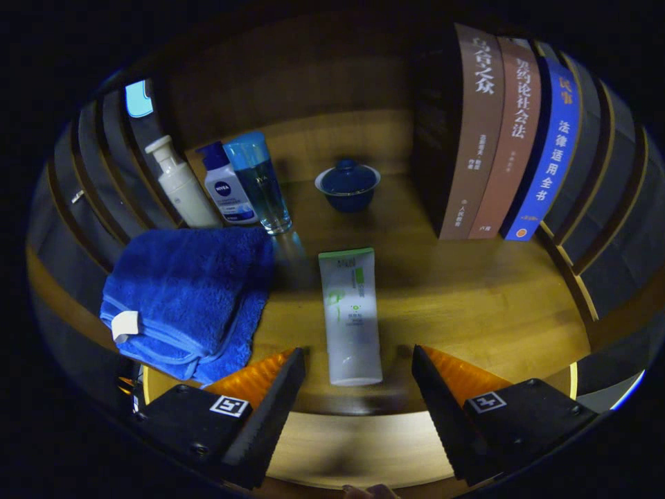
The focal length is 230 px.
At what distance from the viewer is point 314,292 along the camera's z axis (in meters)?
0.208

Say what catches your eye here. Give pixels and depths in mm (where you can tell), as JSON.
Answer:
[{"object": "white pump bottle", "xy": [179, 184], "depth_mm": 220}, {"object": "clear blue bottle", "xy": [261, 181]}, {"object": "folded blue towel", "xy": [190, 298], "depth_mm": 148}, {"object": "small blue lidded bowl", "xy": [347, 186], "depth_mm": 234}, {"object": "wooden countertop", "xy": [477, 305], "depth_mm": 164}, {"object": "blue cap", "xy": [213, 157], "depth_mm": 219}]

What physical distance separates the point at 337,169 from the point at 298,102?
14.0 centimetres

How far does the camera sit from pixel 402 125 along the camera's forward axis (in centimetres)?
26.7

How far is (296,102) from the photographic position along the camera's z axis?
249mm

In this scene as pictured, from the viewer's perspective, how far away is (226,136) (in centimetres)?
29.0

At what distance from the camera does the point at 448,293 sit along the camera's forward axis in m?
0.180

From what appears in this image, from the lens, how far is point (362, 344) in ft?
0.457

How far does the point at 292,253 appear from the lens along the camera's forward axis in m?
0.249

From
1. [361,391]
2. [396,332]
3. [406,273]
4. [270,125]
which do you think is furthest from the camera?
[270,125]

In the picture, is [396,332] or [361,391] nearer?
[361,391]

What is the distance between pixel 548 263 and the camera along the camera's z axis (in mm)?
169

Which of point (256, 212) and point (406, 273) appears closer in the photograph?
point (406, 273)

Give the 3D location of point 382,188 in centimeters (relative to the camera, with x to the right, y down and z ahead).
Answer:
(7.0, -10.3, 31.3)

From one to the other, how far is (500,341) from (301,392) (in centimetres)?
16.9

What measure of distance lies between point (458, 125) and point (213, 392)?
0.245m

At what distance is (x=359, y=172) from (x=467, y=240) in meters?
0.151

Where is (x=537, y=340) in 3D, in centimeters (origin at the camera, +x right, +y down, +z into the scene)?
(17.7, 9.1, 12.0)
